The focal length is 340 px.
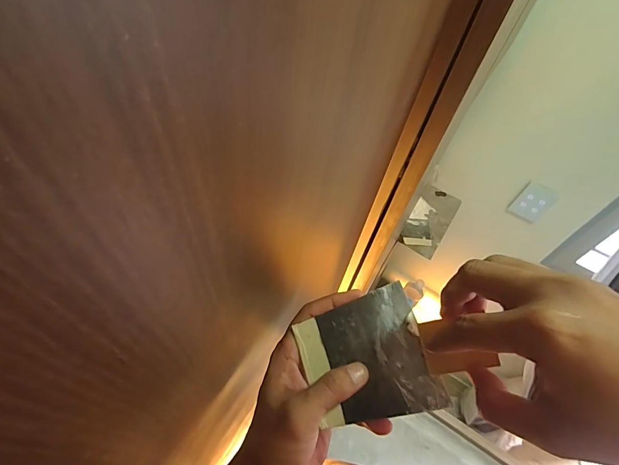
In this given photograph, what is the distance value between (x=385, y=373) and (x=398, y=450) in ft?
4.78

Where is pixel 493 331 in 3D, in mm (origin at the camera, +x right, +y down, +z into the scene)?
(106, 57, 202)

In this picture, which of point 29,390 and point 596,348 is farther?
point 596,348

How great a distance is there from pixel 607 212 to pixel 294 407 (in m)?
1.16

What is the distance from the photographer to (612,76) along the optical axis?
97.7cm

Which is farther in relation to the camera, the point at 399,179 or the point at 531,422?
the point at 399,179

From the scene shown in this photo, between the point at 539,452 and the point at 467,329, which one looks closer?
the point at 467,329

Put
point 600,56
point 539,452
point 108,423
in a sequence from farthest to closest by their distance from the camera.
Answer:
point 539,452
point 600,56
point 108,423

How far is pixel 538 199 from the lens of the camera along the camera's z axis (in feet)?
3.57

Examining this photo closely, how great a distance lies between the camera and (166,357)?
0.14m

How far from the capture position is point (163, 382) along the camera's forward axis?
0.488 feet

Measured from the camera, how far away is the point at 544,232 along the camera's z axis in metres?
1.17

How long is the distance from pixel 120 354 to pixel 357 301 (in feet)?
0.71

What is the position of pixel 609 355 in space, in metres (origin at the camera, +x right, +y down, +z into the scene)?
(0.140, 0.058, 0.168)

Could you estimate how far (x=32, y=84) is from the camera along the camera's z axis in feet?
0.86

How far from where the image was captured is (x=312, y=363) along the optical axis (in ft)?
0.93

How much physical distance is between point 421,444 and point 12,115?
5.645 feet

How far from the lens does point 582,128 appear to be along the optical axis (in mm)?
1060

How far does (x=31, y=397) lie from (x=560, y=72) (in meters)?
1.43

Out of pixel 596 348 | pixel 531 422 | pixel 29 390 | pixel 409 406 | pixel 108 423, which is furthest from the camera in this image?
pixel 409 406

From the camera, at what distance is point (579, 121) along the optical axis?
1067mm

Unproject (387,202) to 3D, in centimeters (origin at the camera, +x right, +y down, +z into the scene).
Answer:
(9.8, -3.8, 43.3)

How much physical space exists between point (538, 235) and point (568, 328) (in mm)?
1208
